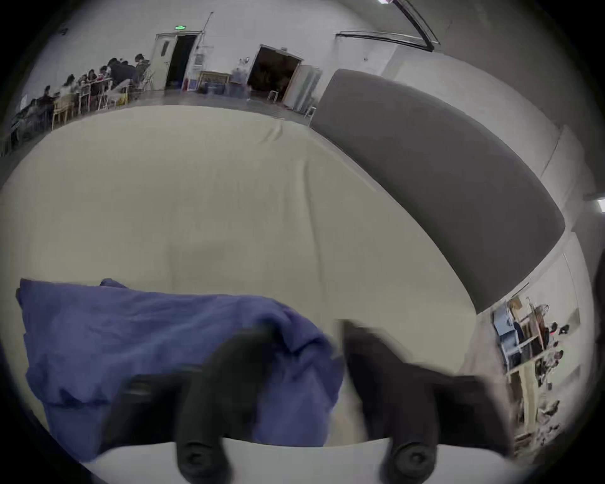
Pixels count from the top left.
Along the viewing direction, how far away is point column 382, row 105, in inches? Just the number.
25.4
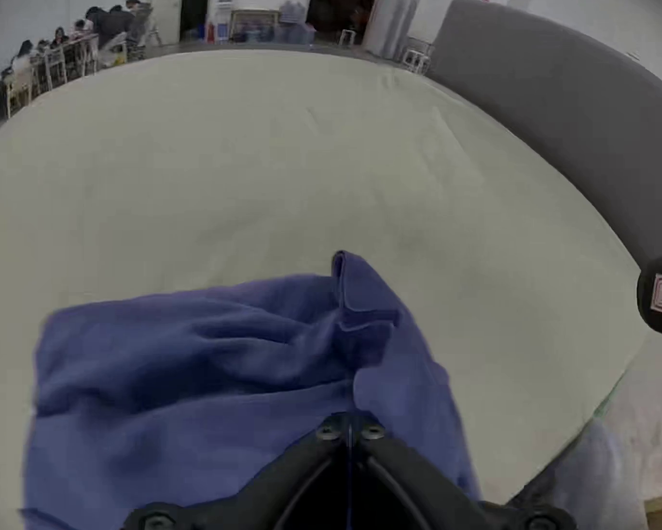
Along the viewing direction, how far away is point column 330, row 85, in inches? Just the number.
24.4
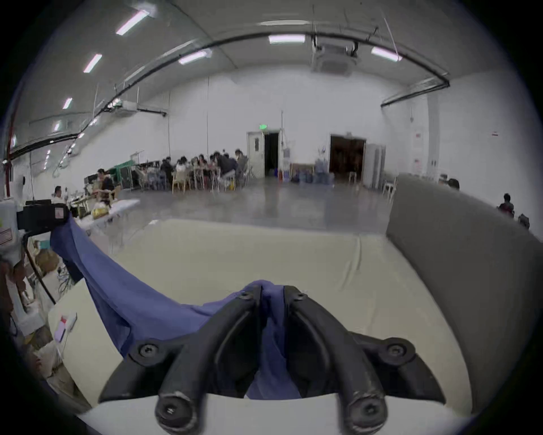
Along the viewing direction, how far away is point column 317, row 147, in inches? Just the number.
241.1
